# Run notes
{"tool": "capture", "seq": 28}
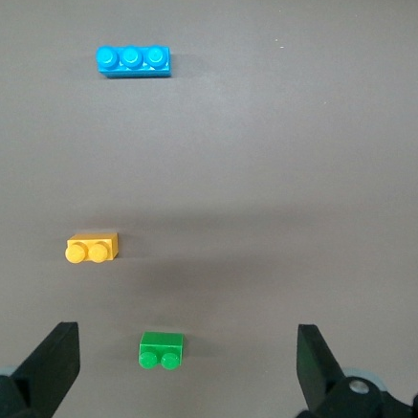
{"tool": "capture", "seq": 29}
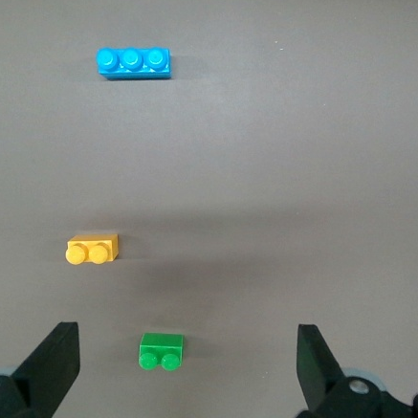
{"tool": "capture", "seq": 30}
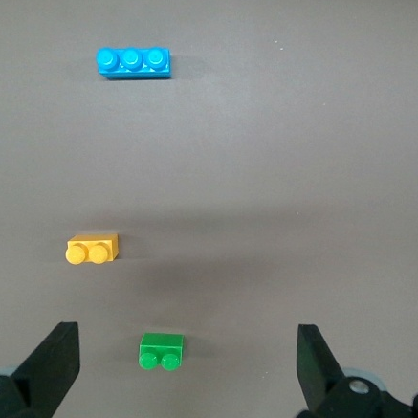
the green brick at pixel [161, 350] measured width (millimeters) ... 65
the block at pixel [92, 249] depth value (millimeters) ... 506
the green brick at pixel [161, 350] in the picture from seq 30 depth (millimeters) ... 550
